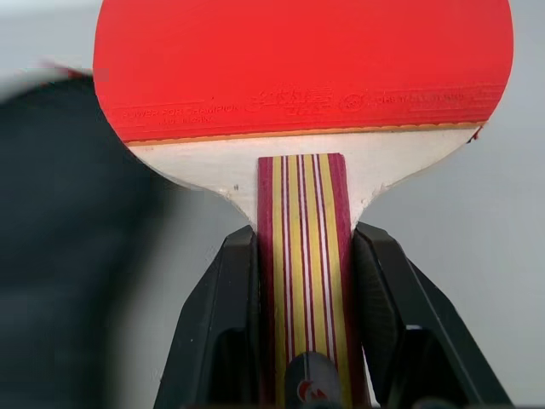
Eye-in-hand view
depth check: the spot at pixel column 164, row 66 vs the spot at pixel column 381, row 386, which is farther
the spot at pixel column 164, row 66
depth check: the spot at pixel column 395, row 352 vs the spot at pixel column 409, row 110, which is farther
the spot at pixel column 409, row 110
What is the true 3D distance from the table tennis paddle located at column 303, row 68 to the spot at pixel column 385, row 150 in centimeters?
about 3.6 centimetres
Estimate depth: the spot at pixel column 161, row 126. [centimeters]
about 10.6 centimetres
